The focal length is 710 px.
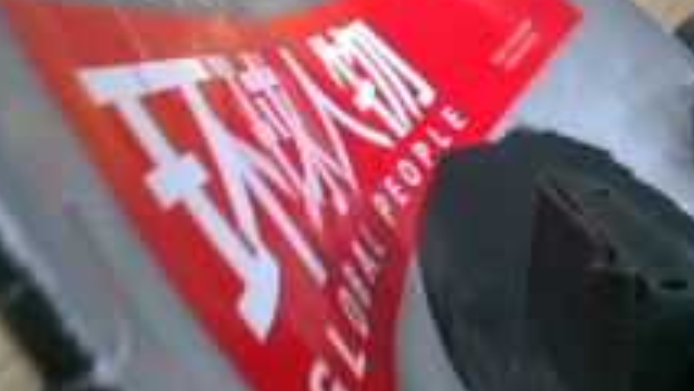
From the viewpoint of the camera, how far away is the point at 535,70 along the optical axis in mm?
190

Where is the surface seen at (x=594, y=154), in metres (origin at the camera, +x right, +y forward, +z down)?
(0.064, 0.183, -0.011)

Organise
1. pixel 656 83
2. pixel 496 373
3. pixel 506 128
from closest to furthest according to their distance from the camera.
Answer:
pixel 496 373 → pixel 506 128 → pixel 656 83

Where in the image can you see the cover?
(298, 171)

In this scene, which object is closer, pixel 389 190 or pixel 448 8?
pixel 389 190

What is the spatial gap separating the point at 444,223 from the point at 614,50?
0.289 ft

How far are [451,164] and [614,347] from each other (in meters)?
0.089

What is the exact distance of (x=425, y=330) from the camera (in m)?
0.136

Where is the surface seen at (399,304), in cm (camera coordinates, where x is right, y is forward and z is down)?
(1.0, 13.3, 2.0)

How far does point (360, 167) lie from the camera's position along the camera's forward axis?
0.144 meters

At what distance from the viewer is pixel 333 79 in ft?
0.499

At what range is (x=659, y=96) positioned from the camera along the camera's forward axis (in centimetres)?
20.0

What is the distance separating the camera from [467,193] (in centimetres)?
16.0

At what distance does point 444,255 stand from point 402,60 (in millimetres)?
52

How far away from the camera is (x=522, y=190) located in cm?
16.7

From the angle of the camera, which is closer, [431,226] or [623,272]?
[623,272]

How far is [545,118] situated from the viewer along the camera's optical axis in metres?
0.183

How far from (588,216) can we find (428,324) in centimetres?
5.6
